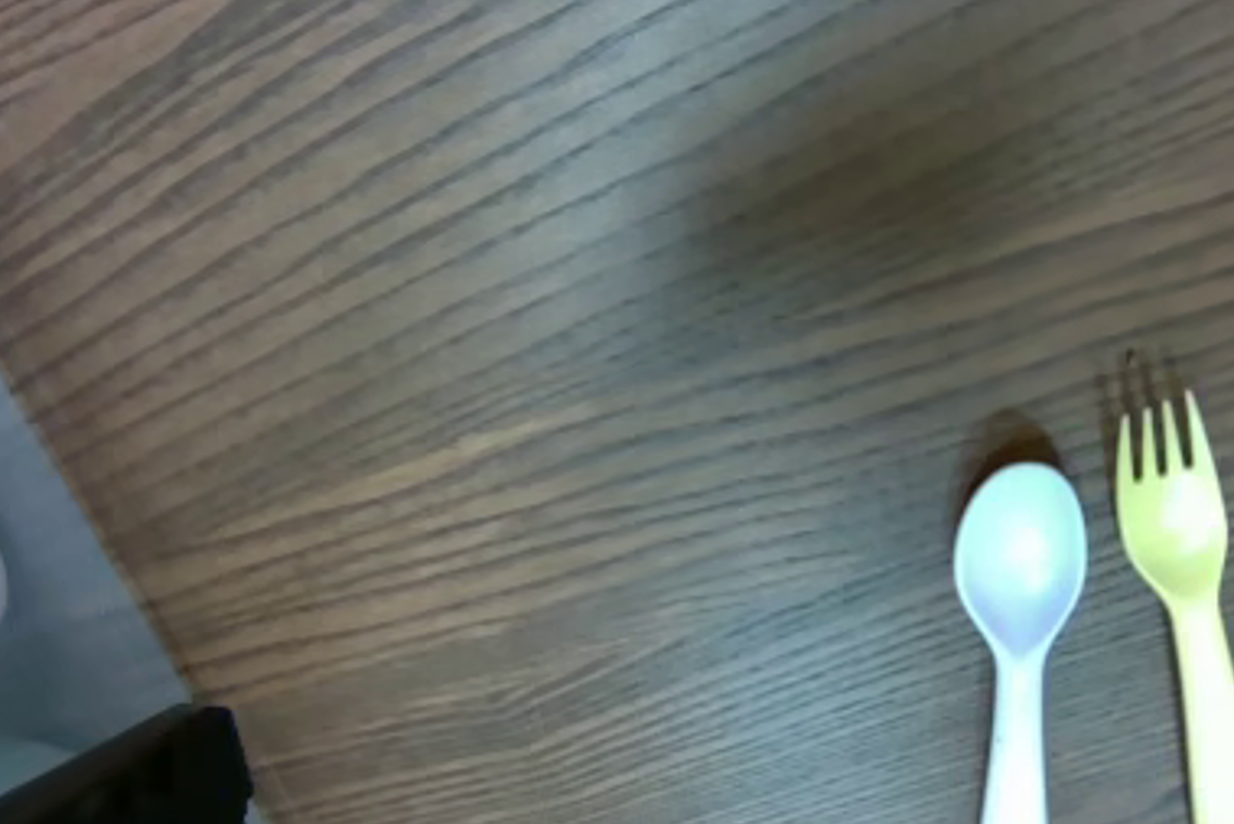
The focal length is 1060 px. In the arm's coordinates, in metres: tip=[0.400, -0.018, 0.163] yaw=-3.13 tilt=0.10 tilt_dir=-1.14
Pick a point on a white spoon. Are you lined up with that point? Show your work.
White spoon: pixel (1023, 525)
Spot straight below the gripper: (761, 290)
Gap right in the picture ≈ 0.065 m
Gap up in the picture ≈ -0.055 m
Picture right, in the arm's axes = (cos(yaw), sin(yaw)) = (cos(-3.13), sin(-3.13)) = (-1.000, -0.012)
Picture up, in the arm's axes = (-sin(yaw), cos(yaw)) = (0.012, -1.000)
Move = gap right · picture right + gap up · picture up = 0.065 · (-1.000, -0.012) + (-0.055) · (0.012, -1.000) = (-0.066, 0.054) m
New position = tip + move = (0.400, -0.018) + (-0.066, 0.054) = (0.334, 0.036) m
Distance to move = √((-0.066)² + 0.054²) = 0.085 m
Lined up (within 0.02 m)? 0.085 ≥ 0.02, so no
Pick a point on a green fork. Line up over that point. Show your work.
Green fork: pixel (1170, 496)
Spot straight below the gripper: (761, 290)
Gap right in the picture ≈ 0.101 m
Gap up in the picture ≈ -0.047 m
Picture right, in the arm's axes = (cos(yaw), sin(yaw)) = (cos(-3.13), sin(-3.13)) = (-1.000, -0.012)
Picture up, in the arm's axes = (-sin(yaw), cos(yaw)) = (0.012, -1.000)
Move = gap right · picture right + gap up · picture up = 0.101 · (-1.000, -0.012) + (-0.047) · (0.012, -1.000) = (-0.102, 0.046) m
New position = tip + move = (0.400, -0.018) + (-0.102, 0.046) = (0.298, 0.028) m
Distance to move = √((-0.102)² + 0.046²) = 0.112 m
Lined up before moving (within 0.02 m)? 0.112 ≥ 0.02, so no
